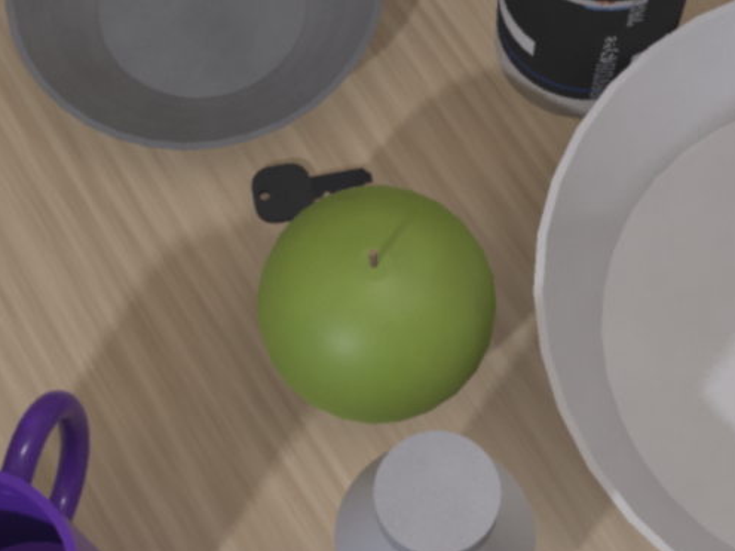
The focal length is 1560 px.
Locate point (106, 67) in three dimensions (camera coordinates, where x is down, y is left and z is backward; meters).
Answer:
(-0.079, 0.099, -0.596)

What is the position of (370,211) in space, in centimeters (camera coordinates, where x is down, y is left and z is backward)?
(-2.0, -0.1, -50.2)

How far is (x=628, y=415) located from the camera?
543 mm

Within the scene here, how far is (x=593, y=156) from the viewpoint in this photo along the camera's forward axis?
54.5 centimetres

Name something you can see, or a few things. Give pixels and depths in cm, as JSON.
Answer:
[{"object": "plate", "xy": [193, 8], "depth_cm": 60.8}, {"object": "key", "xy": [297, 189], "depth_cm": 58.0}]

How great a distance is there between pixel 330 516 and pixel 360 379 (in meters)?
0.068

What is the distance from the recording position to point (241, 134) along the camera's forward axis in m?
0.566

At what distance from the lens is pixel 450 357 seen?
1.634ft

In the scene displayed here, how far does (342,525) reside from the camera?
16.14 inches

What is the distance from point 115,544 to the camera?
53.7 cm

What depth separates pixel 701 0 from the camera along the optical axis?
0.607m

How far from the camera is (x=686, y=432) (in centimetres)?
54.0
